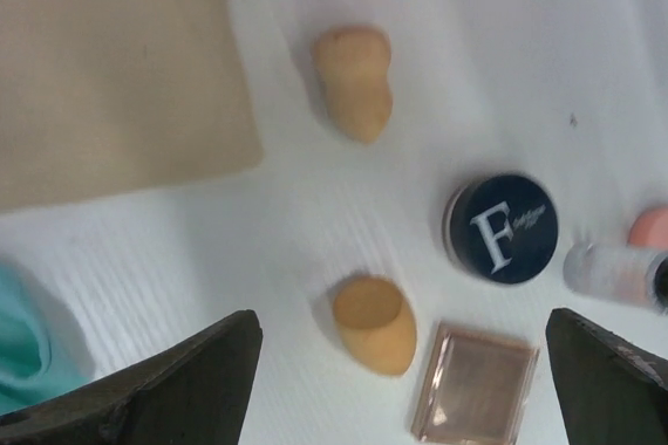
Straight-line distance, the beige cloth at (77, 96) to the square brown compact at (482, 367) (meters)? Number only. Answer: 0.243
Do you know how wide the navy compact at (502, 225) is (meters)? Number only. Answer: 0.066
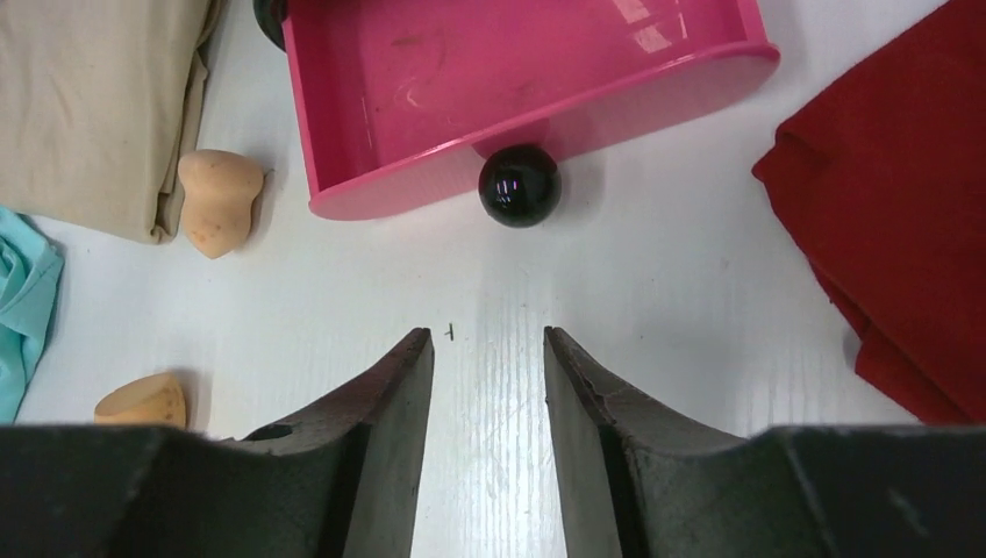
Straight-line distance, the beige cloth at (100, 63) to the black knob at (519, 177) (meters)? Number only. Answer: 0.306
Do you know how wide the black knob at (519, 177) is (meters)? Number only. Answer: 0.029
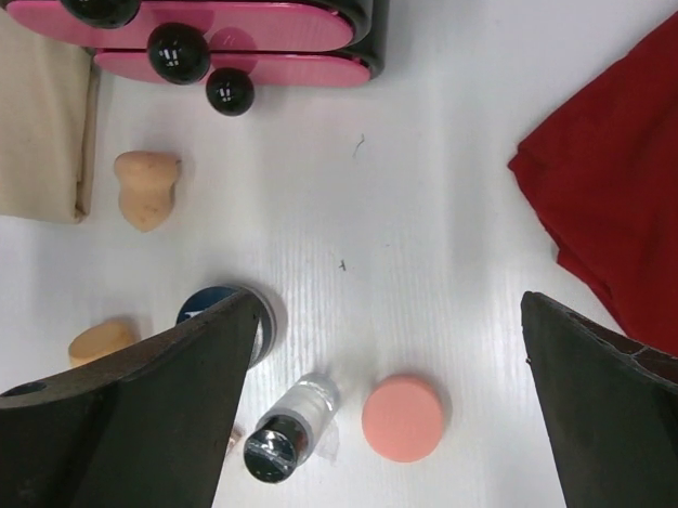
Straight-line distance, the pink plastic drawer at (244, 26) to the round pink puff at (403, 409) (meters)? Number only. Answer: 0.244
Do you know how wide the round pink puff is (meters)? Number only. Answer: 0.054
